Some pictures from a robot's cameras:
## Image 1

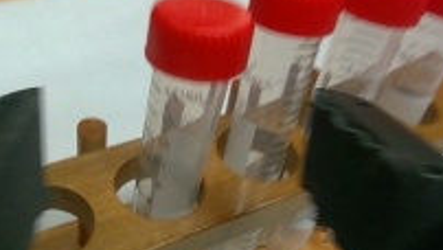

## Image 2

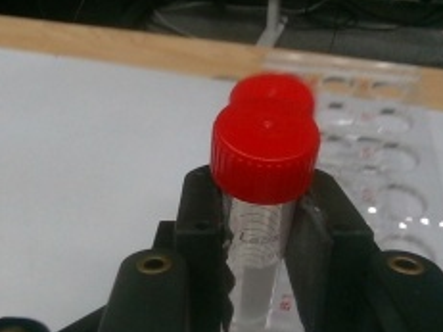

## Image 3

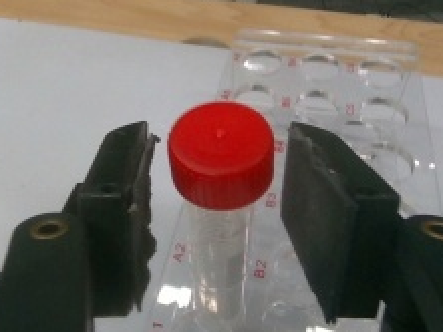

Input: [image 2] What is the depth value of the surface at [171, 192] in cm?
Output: 25.0 cm
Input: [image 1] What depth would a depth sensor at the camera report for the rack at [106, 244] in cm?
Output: 10.4 cm
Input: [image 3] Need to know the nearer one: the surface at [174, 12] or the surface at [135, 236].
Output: The surface at [135, 236]
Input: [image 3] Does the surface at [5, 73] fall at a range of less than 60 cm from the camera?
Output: Yes
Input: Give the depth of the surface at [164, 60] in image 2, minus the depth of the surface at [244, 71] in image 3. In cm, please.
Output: 21.7 cm
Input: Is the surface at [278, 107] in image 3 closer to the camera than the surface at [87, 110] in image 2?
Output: Yes
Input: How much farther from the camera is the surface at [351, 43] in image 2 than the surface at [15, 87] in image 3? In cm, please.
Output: 137.2 cm
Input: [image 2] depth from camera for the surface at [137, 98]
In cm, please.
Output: 32.1 cm
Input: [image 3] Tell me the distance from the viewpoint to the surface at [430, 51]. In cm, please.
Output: 33.9 cm
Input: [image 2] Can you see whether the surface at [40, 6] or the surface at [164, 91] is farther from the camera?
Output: The surface at [40, 6]
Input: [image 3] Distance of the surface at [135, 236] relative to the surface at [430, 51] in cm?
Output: 32.8 cm
